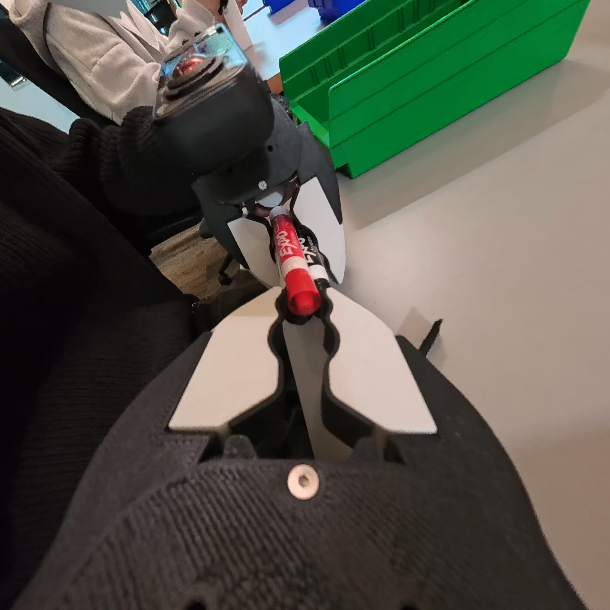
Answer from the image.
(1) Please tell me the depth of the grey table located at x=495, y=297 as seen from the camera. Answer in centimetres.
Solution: 18.5 centimetres
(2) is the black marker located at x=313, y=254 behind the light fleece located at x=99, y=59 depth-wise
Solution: no
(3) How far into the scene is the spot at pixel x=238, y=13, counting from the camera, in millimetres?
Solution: 764 millimetres
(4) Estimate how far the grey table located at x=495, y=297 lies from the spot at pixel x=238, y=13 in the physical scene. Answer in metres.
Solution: 1.093 metres
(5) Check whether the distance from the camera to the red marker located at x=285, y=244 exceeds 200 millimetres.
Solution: no
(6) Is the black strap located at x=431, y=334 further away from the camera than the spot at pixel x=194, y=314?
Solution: no
